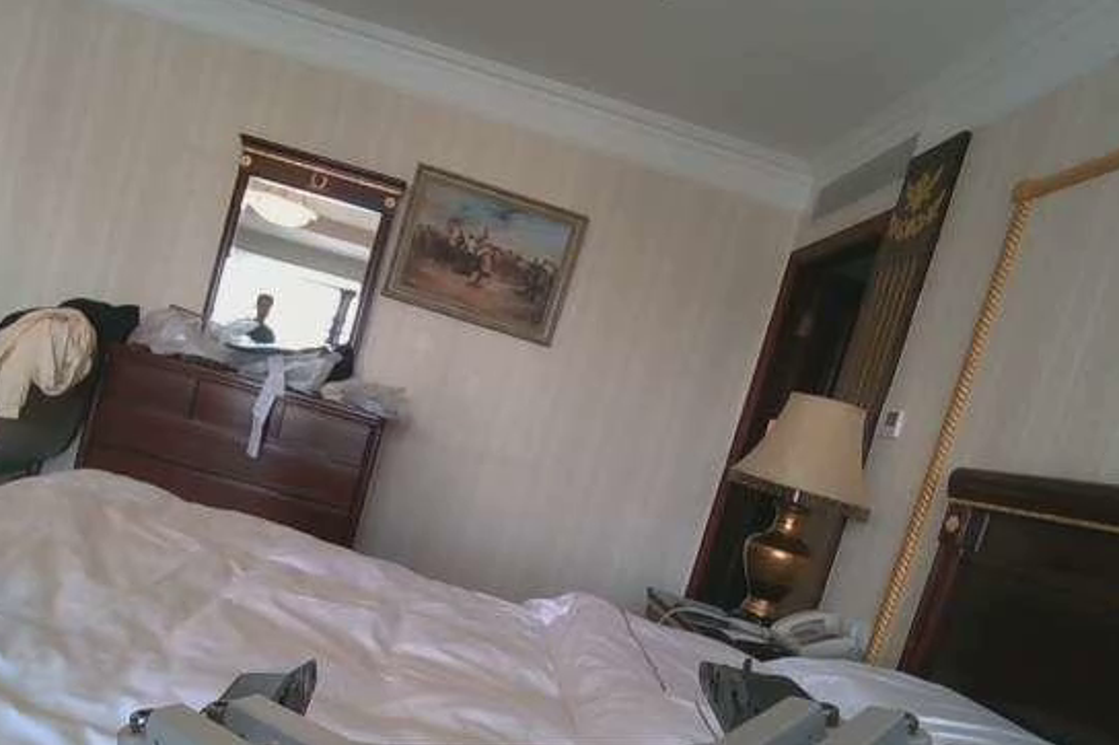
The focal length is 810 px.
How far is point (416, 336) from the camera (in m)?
3.737
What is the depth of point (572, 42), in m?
3.199
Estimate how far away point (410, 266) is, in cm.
369.1
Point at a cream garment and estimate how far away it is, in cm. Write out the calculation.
Pixel: (42, 350)
Edges: (10, 325), (49, 393)
Span in pixels = √((49 − 10)² + (393 − 325)²) = 78 px
Actual span ≈ 29.2 cm
Depth = focal length × actual span ÷ span in pixels = 810 × 29.2 ÷ 78 = 303.2 cm
